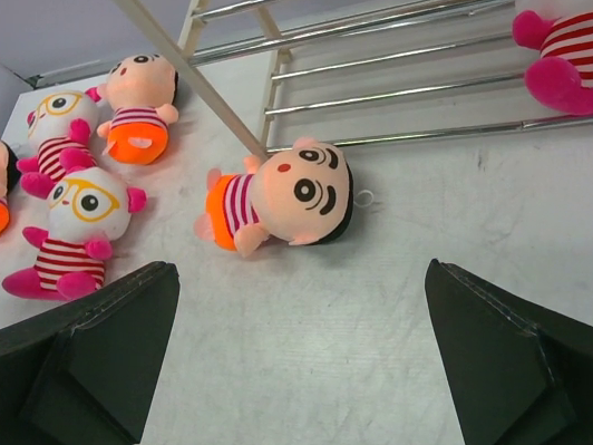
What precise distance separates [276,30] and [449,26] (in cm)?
22.4

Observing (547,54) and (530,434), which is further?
(547,54)

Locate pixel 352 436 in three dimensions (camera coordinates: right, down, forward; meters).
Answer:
(0.052, 0.196, 0.405)

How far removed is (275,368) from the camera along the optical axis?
458 mm

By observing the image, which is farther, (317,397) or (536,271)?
(317,397)

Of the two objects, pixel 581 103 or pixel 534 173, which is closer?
pixel 581 103

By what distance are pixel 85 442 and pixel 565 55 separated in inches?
17.37

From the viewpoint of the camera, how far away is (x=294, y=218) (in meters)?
0.423

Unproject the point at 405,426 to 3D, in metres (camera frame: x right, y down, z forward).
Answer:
(0.096, 0.181, 0.391)

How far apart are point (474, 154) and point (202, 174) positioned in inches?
13.74

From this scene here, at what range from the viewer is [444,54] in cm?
52.5

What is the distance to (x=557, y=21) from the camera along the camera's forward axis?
38.2 cm

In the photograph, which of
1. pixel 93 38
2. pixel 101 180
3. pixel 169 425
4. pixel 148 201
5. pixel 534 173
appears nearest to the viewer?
pixel 534 173

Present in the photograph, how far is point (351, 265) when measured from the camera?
468 mm

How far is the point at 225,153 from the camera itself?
0.603 m

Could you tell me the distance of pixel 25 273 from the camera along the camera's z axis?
1.837 feet

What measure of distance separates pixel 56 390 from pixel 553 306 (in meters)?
0.404

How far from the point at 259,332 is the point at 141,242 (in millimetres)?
229

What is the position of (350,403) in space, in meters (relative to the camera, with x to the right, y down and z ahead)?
(0.051, 0.170, 0.416)

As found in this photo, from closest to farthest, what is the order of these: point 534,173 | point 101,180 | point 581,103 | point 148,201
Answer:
point 581,103 → point 534,173 → point 101,180 → point 148,201

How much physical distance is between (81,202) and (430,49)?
1.559ft

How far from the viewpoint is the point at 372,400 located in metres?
0.410

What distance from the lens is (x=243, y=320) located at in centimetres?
49.5
